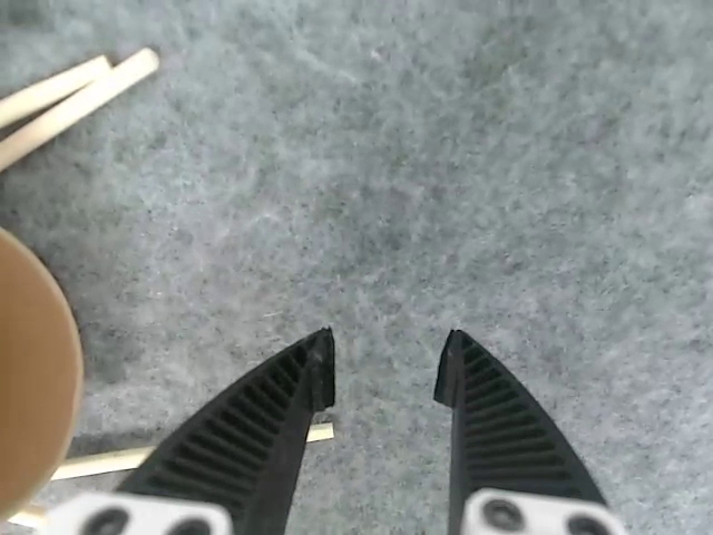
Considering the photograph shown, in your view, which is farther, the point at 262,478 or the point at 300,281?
the point at 300,281

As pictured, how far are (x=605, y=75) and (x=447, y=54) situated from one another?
0.041m

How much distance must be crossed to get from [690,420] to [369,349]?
0.102 metres

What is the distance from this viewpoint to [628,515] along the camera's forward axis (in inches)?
6.46

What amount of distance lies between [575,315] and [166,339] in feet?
0.397

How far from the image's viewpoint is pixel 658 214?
13.9cm

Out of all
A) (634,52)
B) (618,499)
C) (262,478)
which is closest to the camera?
(262,478)

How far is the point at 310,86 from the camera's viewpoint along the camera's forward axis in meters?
0.132

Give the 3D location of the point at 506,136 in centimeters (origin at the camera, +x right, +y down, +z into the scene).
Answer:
(4.1, -3.4, 13.4)

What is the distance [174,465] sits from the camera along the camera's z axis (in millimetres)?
86

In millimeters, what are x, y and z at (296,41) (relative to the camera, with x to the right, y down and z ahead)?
(-14, -57, 129)

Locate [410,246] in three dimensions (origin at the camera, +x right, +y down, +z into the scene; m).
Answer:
(0.017, -0.005, 0.143)

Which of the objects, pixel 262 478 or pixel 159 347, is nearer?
pixel 262 478

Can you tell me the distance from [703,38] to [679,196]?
0.040 meters

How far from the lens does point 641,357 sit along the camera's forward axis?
15.0 cm

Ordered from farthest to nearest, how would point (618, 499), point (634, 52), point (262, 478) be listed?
point (618, 499), point (634, 52), point (262, 478)

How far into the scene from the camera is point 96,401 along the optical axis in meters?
0.157

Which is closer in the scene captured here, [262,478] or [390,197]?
[262,478]

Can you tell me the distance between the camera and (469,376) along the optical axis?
11.5cm

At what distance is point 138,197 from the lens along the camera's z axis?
0.462 ft

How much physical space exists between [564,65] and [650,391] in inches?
3.90

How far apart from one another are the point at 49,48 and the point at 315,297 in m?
0.096

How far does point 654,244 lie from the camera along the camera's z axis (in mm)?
141
